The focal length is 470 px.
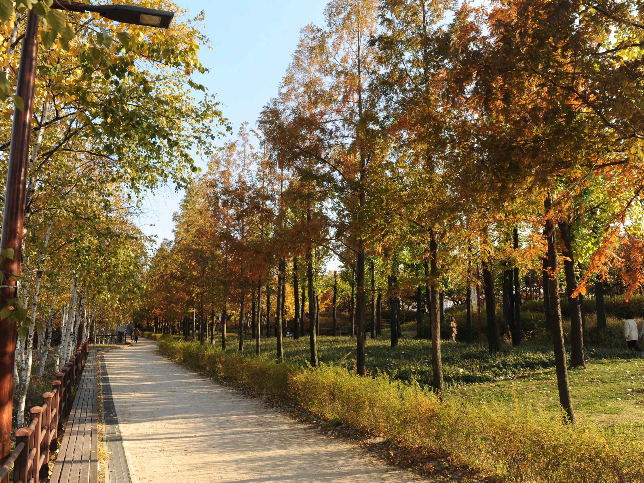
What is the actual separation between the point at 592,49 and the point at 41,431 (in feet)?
26.9

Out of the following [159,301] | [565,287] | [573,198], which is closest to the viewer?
[573,198]

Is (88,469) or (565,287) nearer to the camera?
(88,469)

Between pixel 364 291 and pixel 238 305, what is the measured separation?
52.5 feet

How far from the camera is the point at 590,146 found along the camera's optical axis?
563 centimetres

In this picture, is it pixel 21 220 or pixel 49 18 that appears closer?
pixel 49 18

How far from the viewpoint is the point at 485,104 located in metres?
6.21

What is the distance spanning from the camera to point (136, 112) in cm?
641

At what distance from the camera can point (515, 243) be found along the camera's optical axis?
19816 mm

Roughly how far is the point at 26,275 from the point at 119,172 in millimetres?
3468

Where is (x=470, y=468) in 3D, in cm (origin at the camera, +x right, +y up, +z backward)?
(194, -297, -610)

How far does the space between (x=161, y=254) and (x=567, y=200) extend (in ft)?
87.9

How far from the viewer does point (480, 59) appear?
607cm

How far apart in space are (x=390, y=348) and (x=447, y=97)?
15.4 m

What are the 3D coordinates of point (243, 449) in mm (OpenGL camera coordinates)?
(-1297, -3426, -7840)

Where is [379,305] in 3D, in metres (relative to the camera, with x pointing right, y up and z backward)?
(4.39, -4.87, -35.59)

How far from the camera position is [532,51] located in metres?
5.45

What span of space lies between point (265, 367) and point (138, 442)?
16.7 ft

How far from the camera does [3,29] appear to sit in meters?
4.21

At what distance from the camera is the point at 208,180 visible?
910 inches

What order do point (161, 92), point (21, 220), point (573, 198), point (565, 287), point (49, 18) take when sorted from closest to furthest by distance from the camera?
point (49, 18), point (21, 220), point (573, 198), point (161, 92), point (565, 287)

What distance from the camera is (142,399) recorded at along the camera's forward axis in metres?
13.4

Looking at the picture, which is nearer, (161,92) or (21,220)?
(21,220)
